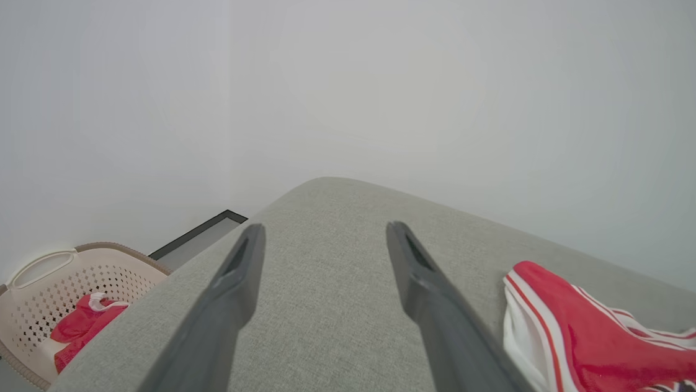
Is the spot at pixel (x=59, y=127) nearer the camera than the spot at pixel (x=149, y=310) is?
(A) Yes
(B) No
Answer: B
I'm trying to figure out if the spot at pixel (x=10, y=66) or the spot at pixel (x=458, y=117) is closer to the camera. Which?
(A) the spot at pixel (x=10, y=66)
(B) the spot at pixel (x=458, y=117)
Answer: A
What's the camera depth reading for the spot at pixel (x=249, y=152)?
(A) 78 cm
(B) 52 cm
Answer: A
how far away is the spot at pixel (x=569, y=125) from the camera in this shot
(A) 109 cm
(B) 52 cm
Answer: B
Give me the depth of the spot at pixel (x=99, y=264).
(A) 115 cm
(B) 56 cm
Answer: B
